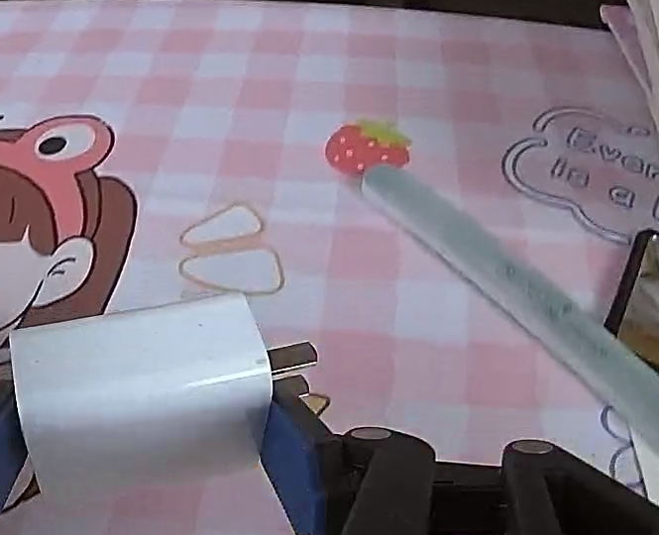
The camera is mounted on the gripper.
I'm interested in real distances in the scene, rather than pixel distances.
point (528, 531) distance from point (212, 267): 218 mm
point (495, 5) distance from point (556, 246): 217 mm
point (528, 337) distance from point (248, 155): 149 mm
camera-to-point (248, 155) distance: 329 mm
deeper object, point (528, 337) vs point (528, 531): point (528, 337)
